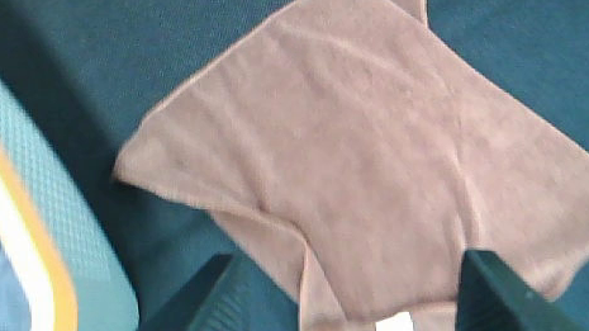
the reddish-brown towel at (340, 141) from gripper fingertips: 381 millimetres
